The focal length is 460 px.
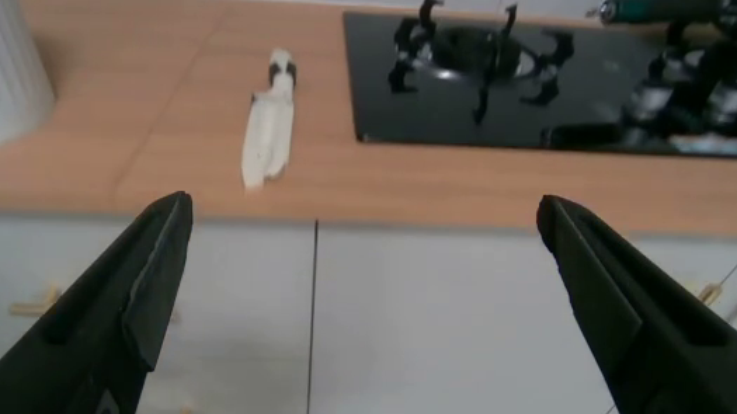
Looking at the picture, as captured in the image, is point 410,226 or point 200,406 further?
point 200,406

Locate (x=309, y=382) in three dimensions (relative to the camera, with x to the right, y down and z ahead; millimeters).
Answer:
(-76, 226, 580)

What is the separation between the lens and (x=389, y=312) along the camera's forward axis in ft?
1.605

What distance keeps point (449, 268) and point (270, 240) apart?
173 mm

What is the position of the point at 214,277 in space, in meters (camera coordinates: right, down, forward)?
(-0.147, 0.067, 0.424)

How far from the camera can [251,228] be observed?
0.385 meters

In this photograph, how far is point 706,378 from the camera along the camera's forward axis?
74mm

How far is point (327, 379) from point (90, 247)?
1.094 feet

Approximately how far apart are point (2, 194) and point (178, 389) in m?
0.337

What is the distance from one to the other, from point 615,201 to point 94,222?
1.482ft

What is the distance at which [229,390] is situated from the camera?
57.9 centimetres

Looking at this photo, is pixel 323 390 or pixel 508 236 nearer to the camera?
pixel 508 236

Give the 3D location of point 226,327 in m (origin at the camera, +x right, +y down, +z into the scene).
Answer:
(-0.153, 0.130, 0.482)

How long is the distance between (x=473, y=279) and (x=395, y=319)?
0.320 feet

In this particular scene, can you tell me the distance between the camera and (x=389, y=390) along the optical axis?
2.033 ft

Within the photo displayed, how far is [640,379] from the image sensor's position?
88mm

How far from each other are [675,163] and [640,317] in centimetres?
46.5

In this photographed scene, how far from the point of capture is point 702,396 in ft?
0.240

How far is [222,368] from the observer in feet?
1.770

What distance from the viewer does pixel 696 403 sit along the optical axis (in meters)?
0.074
